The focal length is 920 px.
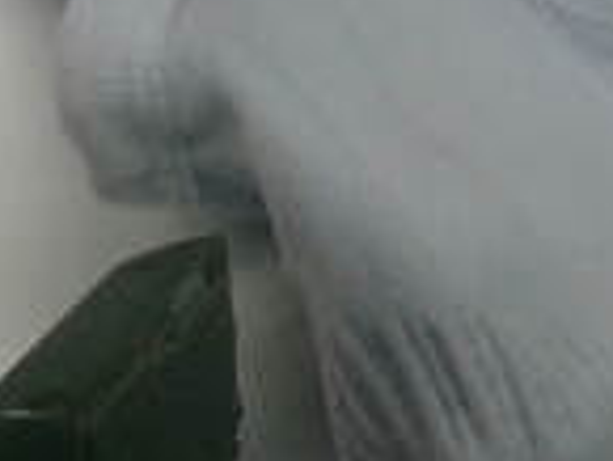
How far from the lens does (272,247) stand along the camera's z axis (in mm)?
191

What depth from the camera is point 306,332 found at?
7.12 inches

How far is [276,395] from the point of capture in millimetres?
172

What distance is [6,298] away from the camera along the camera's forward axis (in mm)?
184
